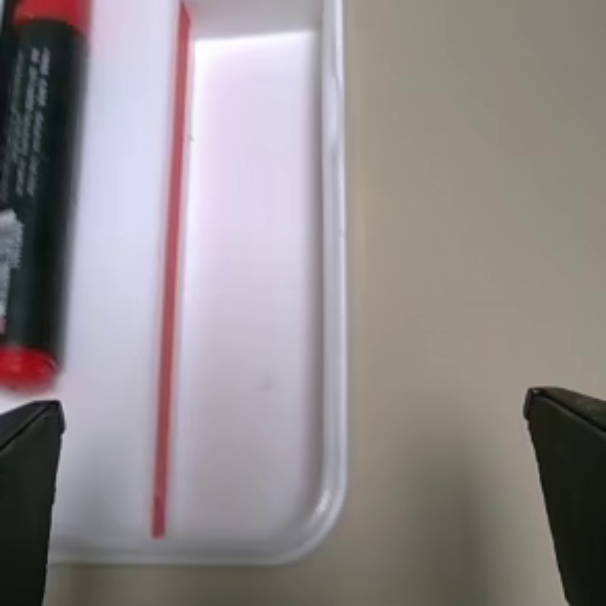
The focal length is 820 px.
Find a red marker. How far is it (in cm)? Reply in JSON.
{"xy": [50, 21], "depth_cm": 20.4}
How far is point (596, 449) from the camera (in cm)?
10.1
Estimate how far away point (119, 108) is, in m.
0.208
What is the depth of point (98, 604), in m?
0.173
